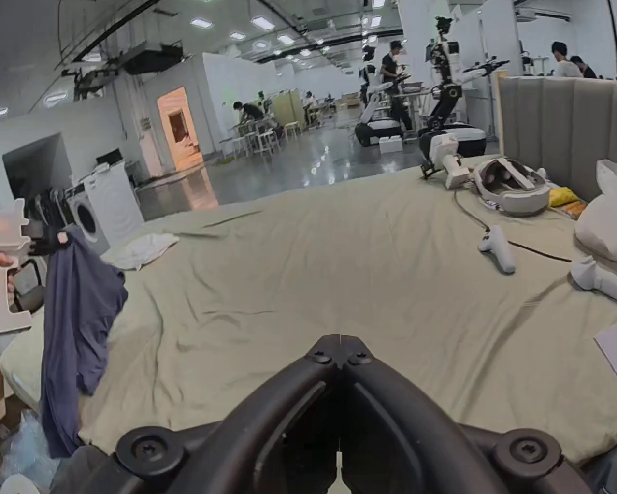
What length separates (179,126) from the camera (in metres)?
6.773

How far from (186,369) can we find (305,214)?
25.01 inches

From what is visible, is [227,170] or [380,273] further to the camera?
[227,170]

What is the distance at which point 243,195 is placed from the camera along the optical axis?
3.326 meters

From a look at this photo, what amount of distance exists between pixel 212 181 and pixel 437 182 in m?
4.347

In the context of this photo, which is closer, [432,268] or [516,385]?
[516,385]

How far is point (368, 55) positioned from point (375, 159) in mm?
1811

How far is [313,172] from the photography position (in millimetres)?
3405

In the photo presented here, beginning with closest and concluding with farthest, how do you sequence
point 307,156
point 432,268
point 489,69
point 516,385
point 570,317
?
point 516,385, point 570,317, point 432,268, point 489,69, point 307,156

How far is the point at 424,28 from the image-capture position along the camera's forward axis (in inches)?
161.78

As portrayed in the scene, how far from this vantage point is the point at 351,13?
18.296 feet

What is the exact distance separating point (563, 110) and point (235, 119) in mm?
7503

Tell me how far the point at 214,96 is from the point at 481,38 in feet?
20.326

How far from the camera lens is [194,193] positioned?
4.199 m

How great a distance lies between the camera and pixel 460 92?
2.144 m

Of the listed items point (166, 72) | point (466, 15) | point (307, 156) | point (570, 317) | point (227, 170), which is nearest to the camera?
point (570, 317)

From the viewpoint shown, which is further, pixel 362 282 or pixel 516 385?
pixel 362 282

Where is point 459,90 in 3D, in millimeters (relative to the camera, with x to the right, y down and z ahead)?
(1472, -1538, 2130)

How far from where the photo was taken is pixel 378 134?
3689 millimetres

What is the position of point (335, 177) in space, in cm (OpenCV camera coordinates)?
(29.5, -76.9, 297.0)

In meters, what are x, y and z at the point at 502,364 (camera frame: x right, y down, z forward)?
(0.264, 0.174, 0.299)

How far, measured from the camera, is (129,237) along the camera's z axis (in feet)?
4.276

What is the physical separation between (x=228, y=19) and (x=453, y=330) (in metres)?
8.476
